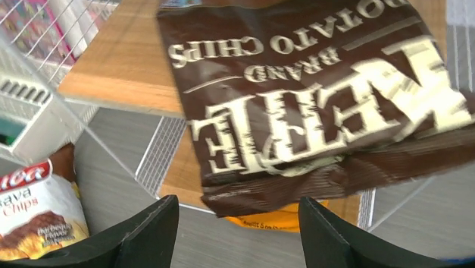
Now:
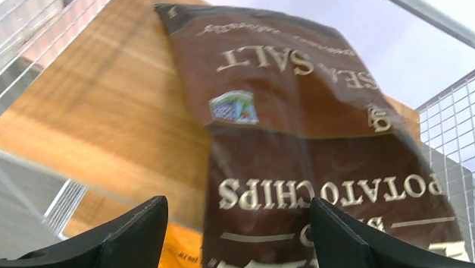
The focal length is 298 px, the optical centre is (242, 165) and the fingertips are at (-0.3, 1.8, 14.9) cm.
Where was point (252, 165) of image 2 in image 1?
[194, 32]
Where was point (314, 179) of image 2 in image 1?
[263, 36]
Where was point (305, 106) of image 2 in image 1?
out of view
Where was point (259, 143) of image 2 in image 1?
[202, 17]
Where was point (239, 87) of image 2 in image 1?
out of view
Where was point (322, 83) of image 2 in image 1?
out of view
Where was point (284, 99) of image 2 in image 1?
out of view
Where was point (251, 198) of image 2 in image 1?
[194, 53]
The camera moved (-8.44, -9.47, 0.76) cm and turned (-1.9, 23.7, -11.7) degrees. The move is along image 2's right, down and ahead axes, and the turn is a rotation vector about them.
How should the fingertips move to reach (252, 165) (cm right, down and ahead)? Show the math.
Same point in image 1: (194, 32)
Lens distortion: small
Without the rotation = (194, 32) rotated by (1.9, -23.7, 11.7) degrees = (85, -24)
Shift in y = -24 − 165 = -189 px
Pixels from centre = -24 − 165 = -189 px
Depth = (focal length × move down − pixels from centre × move ahead) ÷ shift = (298 × (-9.47) − (-189) × 0.76) ÷ (-189) = (-2822.06 − (-143.64)) ÷ (-189) = -2678.42 ÷ (-189) = 14.2 cm
Right of the camera = (x − centre x) × depth ÷ focal length = (252 − 242) × 14.2 ÷ 298 = 0.5 cm
Down from the camera = (y − centre y) × depth ÷ focal length = (165 − 165) × 14.2 ÷ 298 = 0.0 cm
Offset = (right, down, depth) − fingertips = (0.5, 0.0, 14.2) − (-0.3, 1.8, 14.9) = (0.8, -1.8, -0.7) cm
Would closing now pinch that exact spot? maybe
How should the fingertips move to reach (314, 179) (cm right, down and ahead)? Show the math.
Same point in image 1: (263, 36)
Lens distortion: small
Without the rotation = (263, 36) rotated by (1.9, -23.7, 11.7) degrees = (165, 13)
Shift in y = 13 − 179 = -166 px
Pixels from centre = 13 − 165 = -152 px
Depth = (focal length × move down − pixels from centre × move ahead) ÷ shift = (298 × (-9.47) − (-152) × 0.76) ÷ (-166) = (-2822.06 − (-115.52)) ÷ (-166) = -2706.54 ÷ (-166) = 16.3 cm
Right of the camera = (x − centre x) × depth ÷ focal length = (314 − 242) × 16.3 ÷ 298 = 3.9 cm
Down from the camera = (y − centre y) × depth ÷ focal length = (179 − 165) × 16.3 ÷ 298 = 0.8 cm
Offset = (right, down, depth) − fingertips = (3.9, 0.8, 16.3) − (-0.3, 1.8, 14.9) = (4.2, -1.0, 1.4) cm
Would closing now pinch that exact spot? no
